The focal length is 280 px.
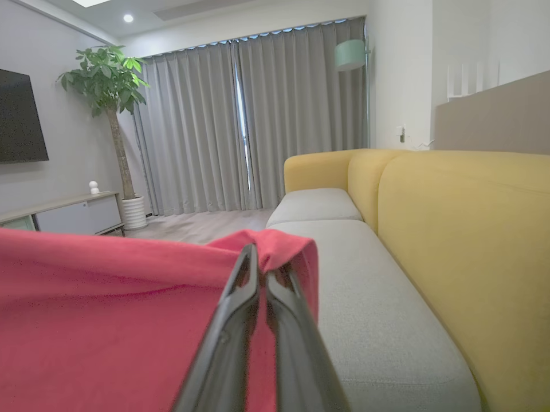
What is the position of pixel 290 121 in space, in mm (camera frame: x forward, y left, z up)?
(3471, -183, 1007)

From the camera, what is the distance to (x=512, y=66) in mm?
1285

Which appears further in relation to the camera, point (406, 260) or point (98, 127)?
point (98, 127)

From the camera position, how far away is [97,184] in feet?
9.160

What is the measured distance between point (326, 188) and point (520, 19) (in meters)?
1.552

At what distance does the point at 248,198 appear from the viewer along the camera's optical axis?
3714 mm

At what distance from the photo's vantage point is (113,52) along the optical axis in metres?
2.875

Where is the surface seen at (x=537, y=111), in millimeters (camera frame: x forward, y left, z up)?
(819, -733, 263)

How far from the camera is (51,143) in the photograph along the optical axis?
247.7cm

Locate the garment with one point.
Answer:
[35,320]

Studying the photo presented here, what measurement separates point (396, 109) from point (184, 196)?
2743 mm

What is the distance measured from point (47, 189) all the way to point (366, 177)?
2657 millimetres

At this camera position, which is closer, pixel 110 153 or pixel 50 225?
pixel 50 225

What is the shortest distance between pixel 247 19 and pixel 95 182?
244.2 cm

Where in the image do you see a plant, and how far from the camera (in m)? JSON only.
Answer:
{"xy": [110, 86], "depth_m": 2.816}

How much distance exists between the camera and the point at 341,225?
1.386 metres

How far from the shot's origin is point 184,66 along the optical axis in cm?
352.7

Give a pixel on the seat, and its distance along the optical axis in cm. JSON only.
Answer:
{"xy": [379, 320], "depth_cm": 61.7}

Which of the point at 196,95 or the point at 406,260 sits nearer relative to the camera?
the point at 406,260

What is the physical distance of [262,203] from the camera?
369.9cm
